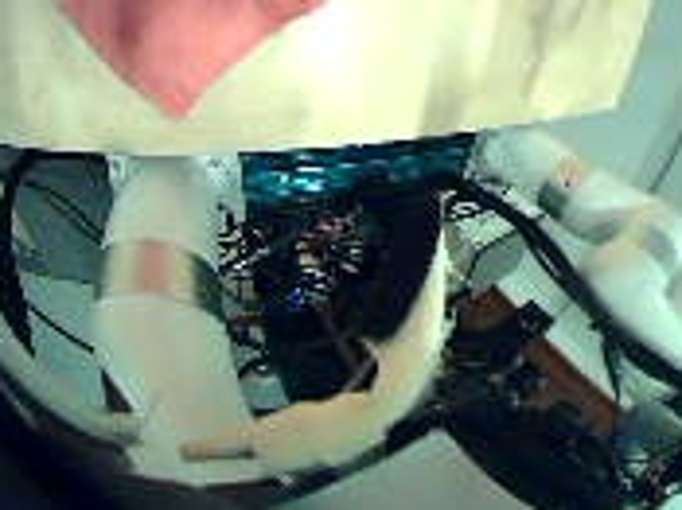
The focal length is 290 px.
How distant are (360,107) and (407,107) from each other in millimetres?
50

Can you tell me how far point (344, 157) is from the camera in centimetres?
34.0

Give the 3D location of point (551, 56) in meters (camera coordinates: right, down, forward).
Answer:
(0.269, -0.223, 0.253)

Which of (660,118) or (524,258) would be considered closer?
(660,118)

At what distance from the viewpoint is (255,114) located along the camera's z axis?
0.729 feet

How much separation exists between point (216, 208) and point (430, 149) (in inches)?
10.65

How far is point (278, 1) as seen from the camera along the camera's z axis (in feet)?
0.45

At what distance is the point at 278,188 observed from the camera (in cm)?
35.2

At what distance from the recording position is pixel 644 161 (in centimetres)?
70.5

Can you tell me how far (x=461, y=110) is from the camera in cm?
28.0

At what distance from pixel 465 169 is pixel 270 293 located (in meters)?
0.44

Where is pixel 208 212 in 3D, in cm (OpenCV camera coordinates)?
(-11.4, -2.6, 26.5)

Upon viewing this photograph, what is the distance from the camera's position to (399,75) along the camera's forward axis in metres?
0.22

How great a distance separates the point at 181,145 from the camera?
229 millimetres

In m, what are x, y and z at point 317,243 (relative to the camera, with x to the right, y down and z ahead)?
(-0.036, -0.018, 0.509)

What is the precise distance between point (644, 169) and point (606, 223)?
35.58 inches

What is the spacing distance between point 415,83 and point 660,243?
12.54 inches

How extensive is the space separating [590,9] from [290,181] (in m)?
0.47

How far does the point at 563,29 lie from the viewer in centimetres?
22.2

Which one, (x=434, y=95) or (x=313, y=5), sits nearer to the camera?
(x=313, y=5)

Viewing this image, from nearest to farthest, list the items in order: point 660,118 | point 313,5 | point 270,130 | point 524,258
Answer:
point 313,5 → point 270,130 → point 660,118 → point 524,258

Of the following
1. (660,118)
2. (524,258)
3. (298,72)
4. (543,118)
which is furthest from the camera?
(524,258)

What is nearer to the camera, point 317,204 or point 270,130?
point 270,130
